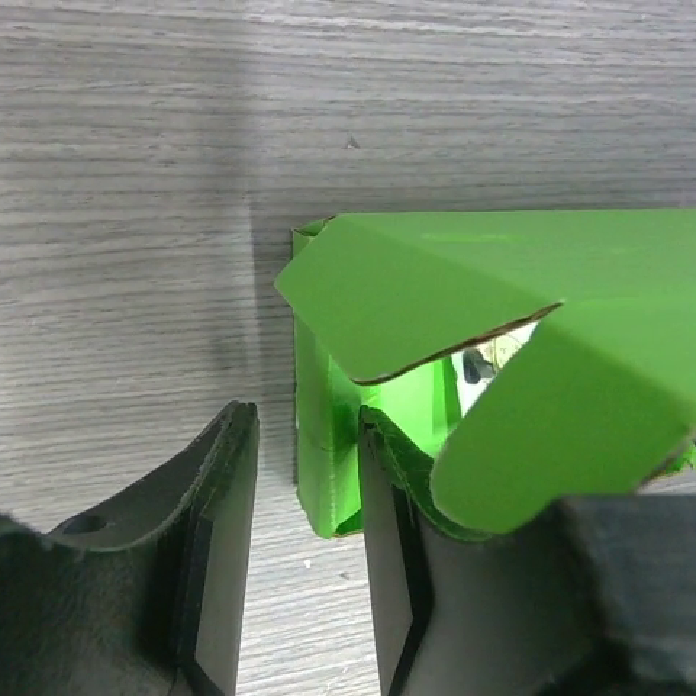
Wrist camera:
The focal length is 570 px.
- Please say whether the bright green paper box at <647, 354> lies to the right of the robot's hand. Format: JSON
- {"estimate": true}
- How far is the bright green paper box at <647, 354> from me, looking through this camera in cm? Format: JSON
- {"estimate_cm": 6.7}
